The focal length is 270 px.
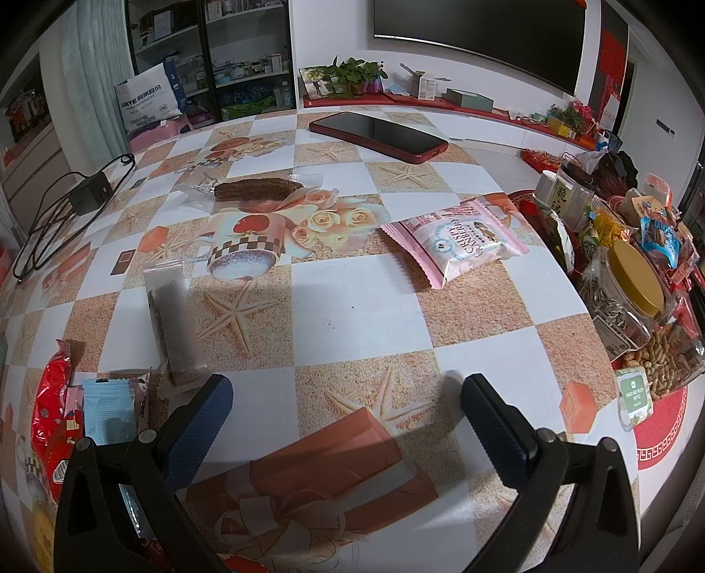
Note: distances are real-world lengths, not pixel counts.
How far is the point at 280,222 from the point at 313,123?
0.618 feet

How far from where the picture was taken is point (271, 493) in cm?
8.8

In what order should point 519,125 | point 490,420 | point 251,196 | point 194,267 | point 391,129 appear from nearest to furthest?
point 490,420 < point 194,267 < point 251,196 < point 391,129 < point 519,125

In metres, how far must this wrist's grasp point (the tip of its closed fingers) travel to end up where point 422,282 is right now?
0.07

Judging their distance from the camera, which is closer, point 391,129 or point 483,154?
point 391,129

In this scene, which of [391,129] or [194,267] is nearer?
[194,267]

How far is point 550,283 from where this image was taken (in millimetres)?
156

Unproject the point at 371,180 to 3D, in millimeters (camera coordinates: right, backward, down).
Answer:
(21, -219, -103)

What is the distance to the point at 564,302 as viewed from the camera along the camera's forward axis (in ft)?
0.48

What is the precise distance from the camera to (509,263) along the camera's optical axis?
0.17 m

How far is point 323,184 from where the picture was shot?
0.700ft

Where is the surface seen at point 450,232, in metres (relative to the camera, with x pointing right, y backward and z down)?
(0.064, -0.156, -0.042)

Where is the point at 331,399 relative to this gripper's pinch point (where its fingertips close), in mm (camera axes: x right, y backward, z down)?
(-7, 15, 9)

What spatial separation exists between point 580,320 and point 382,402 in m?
0.15

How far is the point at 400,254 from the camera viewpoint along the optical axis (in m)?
0.17

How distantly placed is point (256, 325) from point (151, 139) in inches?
61.09

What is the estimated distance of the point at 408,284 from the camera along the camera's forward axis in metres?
0.15

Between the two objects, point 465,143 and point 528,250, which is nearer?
point 528,250

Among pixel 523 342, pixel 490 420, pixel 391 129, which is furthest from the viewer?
pixel 391 129

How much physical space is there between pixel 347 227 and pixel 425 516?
0.569 ft

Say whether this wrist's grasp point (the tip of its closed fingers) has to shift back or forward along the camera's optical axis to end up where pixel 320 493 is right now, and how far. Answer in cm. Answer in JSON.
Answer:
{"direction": "back", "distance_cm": 4.1}

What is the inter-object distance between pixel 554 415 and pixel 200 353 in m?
0.19

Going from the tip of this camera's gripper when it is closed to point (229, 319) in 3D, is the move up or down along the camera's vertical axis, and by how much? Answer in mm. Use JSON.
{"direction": "up", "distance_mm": 24}

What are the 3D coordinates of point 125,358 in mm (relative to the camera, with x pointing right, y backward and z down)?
(-129, -118, 34)

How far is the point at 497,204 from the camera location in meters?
0.20

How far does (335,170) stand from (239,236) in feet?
0.36

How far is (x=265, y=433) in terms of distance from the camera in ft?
0.34
